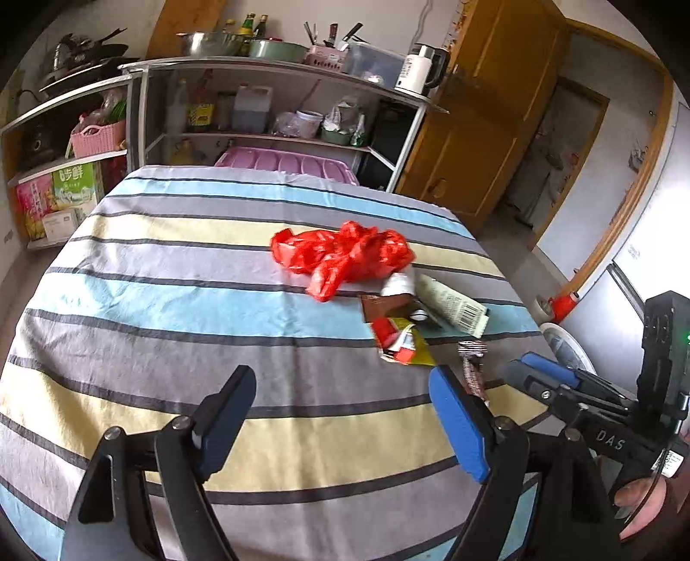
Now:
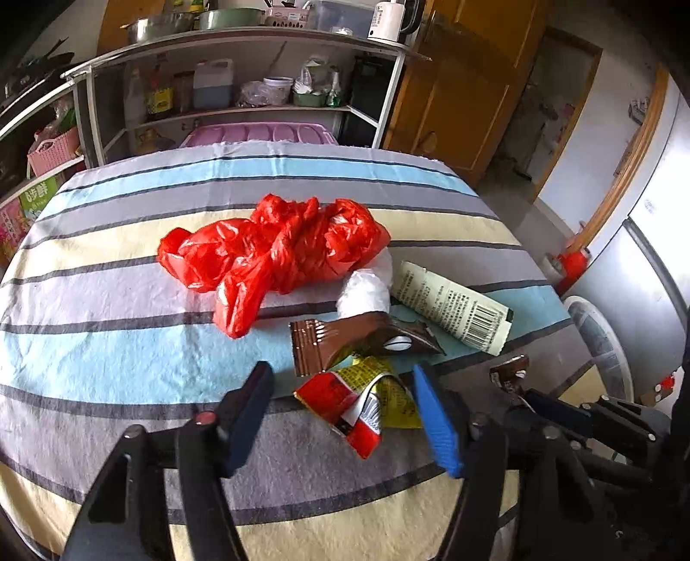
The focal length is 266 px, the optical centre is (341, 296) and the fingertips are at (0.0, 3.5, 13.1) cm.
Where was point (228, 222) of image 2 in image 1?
[325, 232]
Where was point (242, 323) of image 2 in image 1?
[330, 292]
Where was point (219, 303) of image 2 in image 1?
[313, 279]
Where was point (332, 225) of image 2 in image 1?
[385, 243]
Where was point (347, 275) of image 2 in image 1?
[388, 276]
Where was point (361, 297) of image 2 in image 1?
[398, 287]
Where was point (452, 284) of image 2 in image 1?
[450, 290]
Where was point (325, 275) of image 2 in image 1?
[376, 273]
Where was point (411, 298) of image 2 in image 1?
[425, 297]
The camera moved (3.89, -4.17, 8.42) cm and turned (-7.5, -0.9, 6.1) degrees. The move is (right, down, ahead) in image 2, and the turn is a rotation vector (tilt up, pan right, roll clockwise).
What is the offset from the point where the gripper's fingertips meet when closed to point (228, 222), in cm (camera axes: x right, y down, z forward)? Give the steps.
In image 1: (325, 232)
Lens distortion: too large to triangulate
Depth by eye: about 11.9 cm
Right of the camera: about -5.6 cm
Down from the camera: about -3.6 cm
Offset = (right, down, depth) - fingertips = (-5.6, -3.6, 11.9) - (0.0, 3.5, 13.1) = (-5.6, -7.1, -1.2) cm
Between the fingers? no
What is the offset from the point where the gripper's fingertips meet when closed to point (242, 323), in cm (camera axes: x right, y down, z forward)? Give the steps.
In image 1: (330, 292)
Lens distortion: small
Without the rotation = (330, 292) rotated by (7.5, 0.9, -6.1) degrees = (332, 258)
Disparity in x = 332 - 242 = 90 px
Pixels from centre = 332 - 341 = -9 px
Depth = (focal length * move right - pixels from centre * move ahead) / disparity = (266 * 3.89 - (-9) * 8.42) / 90 = (1034.74 - (-75.78)) / 90 = 1110.52 / 90 = 12.3 cm
Right of the camera: about -4.8 cm
Down from the camera: about 1.3 cm
Offset = (right, down, depth) - fingertips = (-4.8, 1.3, 12.3) - (0.0, 3.5, 13.1) = (-4.8, -2.2, -0.8) cm
Between the fingers? no
